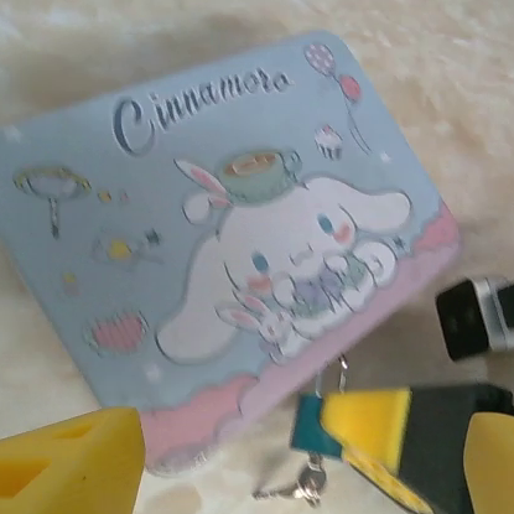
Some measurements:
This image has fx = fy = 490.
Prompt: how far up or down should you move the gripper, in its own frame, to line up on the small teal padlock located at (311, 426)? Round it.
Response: Down: 9 cm

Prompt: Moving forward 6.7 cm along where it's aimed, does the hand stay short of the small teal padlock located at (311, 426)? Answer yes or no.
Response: Yes

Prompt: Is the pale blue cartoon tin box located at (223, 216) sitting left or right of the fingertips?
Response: Left

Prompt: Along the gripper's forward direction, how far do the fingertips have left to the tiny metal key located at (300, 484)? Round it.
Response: 10 cm

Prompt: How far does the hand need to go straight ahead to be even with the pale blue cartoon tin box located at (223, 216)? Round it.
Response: 10 cm

